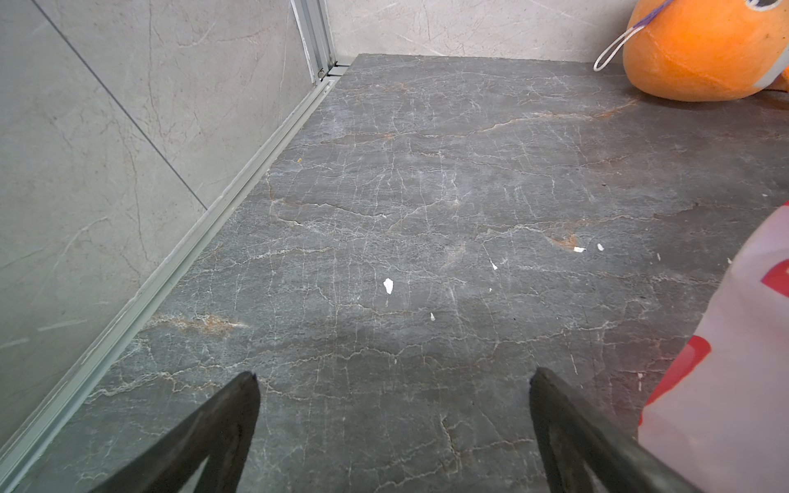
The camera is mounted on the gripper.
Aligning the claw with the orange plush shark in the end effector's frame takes 247 mm to the right and 113 mm up.
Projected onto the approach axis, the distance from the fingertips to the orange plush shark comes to 194 mm.
